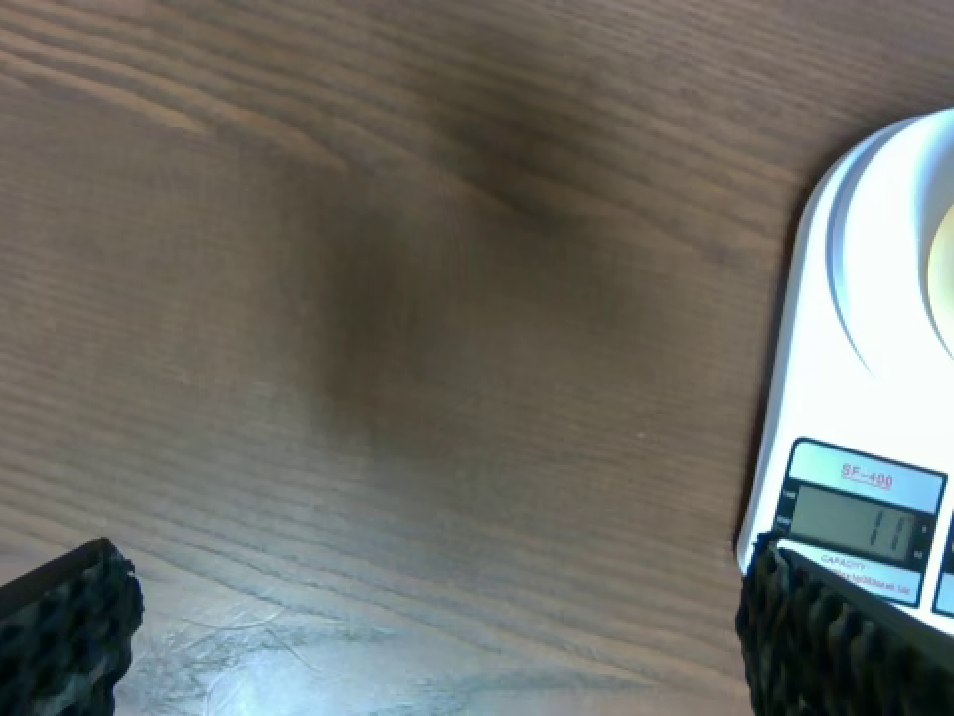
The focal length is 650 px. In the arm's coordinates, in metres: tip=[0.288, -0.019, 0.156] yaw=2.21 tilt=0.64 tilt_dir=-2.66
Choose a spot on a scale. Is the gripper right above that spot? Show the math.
Scale: pixel (911, 490)
Where the gripper would land: (391, 517)
Gap right in the image ≈ 0.208 m
Gap up in the image ≈ 0.011 m
Image right, in the arm's axes = (cos(yaw), sin(yaw)) = (cos(2.21), sin(2.21)) = (-0.597, 0.803)
Image up, in the arm's axes = (-sin(yaw), cos(yaw)) = (-0.803, -0.597)
Move = gap right * image right + gap up * image up = 0.208 * (-0.597, 0.803) + 0.011 * (-0.803, -0.597) = (-0.133, 0.160) m
Target = tip + move = (0.288, -0.019) + (-0.133, 0.160) = (0.155, 0.141) m
Distance to move = sqrt((-0.133)^2 + 0.160^2) = 0.208 m
Lined up (within 0.02 m)? 0.208 >= 0.02, so no
